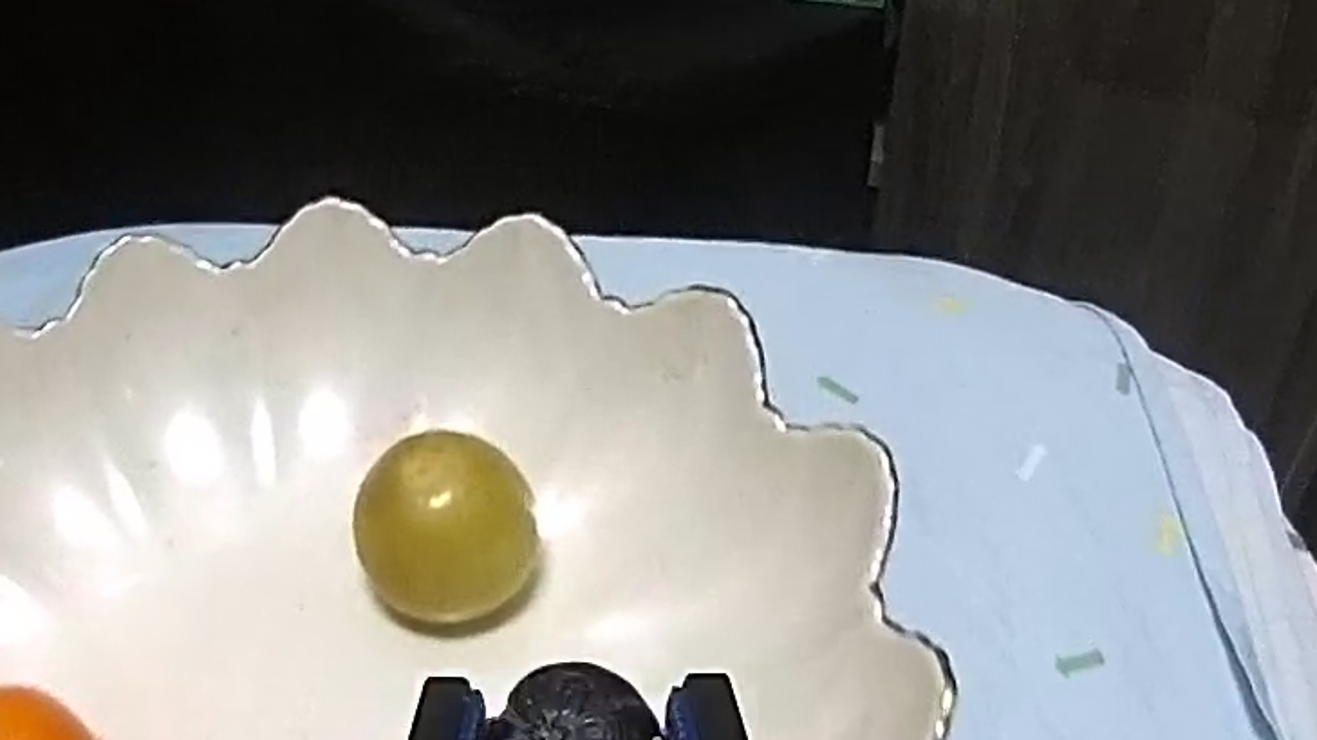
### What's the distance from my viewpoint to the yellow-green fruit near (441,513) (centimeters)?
It's about 26.3 cm away.

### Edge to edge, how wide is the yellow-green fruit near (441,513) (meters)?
Close to 0.045 m.

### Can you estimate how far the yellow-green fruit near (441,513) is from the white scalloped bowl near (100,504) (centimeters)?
Just about 11.3 cm.

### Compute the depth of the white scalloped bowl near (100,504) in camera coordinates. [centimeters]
It's roughly 30.1 cm from the lens.

